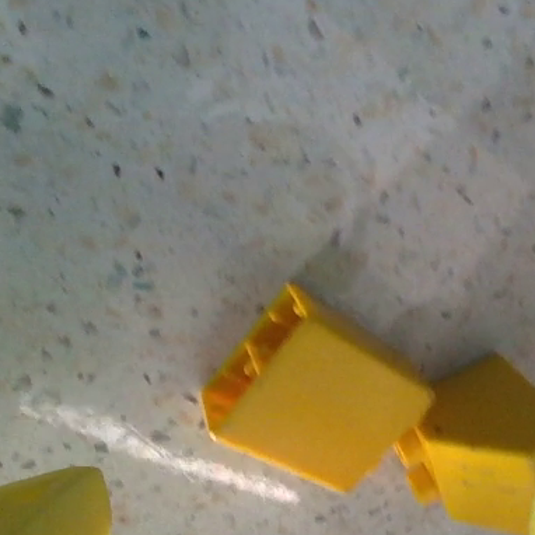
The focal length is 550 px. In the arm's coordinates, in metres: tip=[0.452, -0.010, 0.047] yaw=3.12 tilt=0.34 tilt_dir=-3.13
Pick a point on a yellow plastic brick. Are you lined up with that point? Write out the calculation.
Yellow plastic brick: at (313, 398)
Where the gripper would land: (287, 432)
Gap right in the picture ≈ 0.006 m
Gap up in the picture ≈ 0.007 m
Picture right, in the arm's axes = (cos(yaw), sin(yaw)) = (cos(3.12), sin(3.12)) = (-1.000, 0.022)
Picture up, in the arm's axes = (-sin(yaw), cos(yaw)) = (-0.022, -1.000)
Move = gap right * picture right + gap up * picture up = 0.006 * (-1.000, 0.022) + 0.007 * (-0.022, -1.000) = (-0.006, -0.007) m
Target = tip + move = (0.452, -0.010) + (-0.006, -0.007) = (0.446, -0.017) m
Distance to move = sqrt((-0.006)^2 + (-0.007)^2) = 0.009 m
Lined up (within 0.02 m)? 0.009 < 0.02, so yes
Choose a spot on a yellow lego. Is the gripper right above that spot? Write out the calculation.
Yellow lego: at (493, 434)
Where the gripper would land: (287, 432)
Gap right in the picture ≈ 0.044 m
Gap up in the picture ≈ -0.007 m
Picture right, in the arm's axes = (cos(yaw), sin(yaw)) = (cos(3.12), sin(3.12)) = (-1.000, 0.022)
Picture up, in the arm's axes = (-sin(yaw), cos(yaw)) = (-0.022, -1.000)
Move = gap right * picture right + gap up * picture up = 0.044 * (-1.000, 0.022) + (-0.007) * (-0.022, -1.000) = (-0.044, 0.008) m
Target = tip + move = (0.452, -0.010) + (-0.044, 0.008) = (0.408, -0.002) m
Distance to move = sqrt((-0.044)^2 + 0.008^2) = 0.045 m
Lined up (within 0.02 m)? 0.045 >= 0.02, so no
